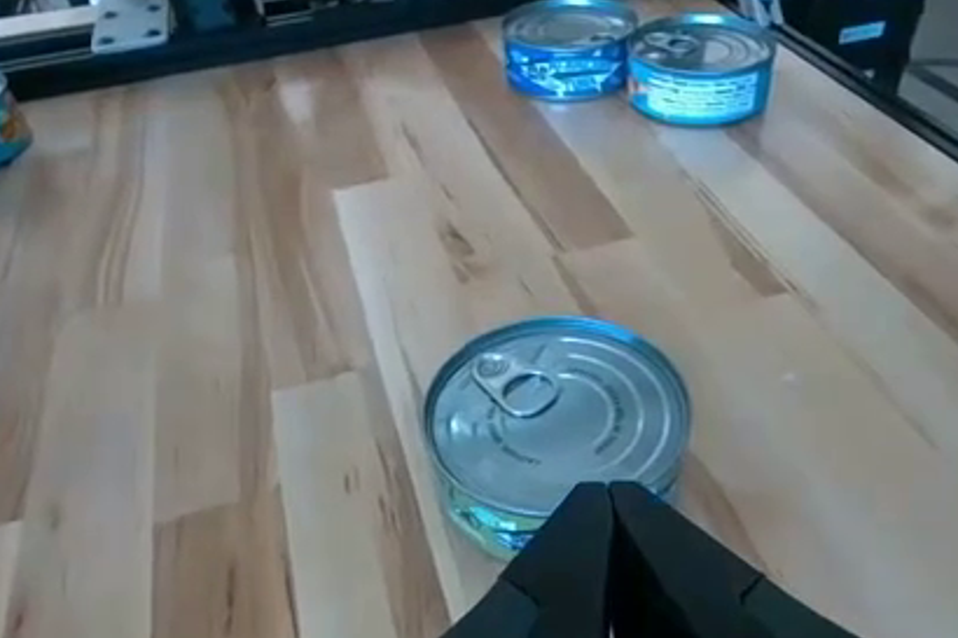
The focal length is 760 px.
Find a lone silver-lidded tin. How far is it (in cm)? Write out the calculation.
Pixel: (559, 417)
Endpoints: (436, 468), (679, 376)
Size in the image = sqrt((679 - 436)^2 + (468 - 376)^2) = 260 px
Real size: about 8.4 cm
Depth = focal length * real size / size in the image = 760 * 8.4 / 260 = 24.6 cm
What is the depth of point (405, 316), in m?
0.329
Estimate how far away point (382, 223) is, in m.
0.381
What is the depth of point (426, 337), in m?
0.318
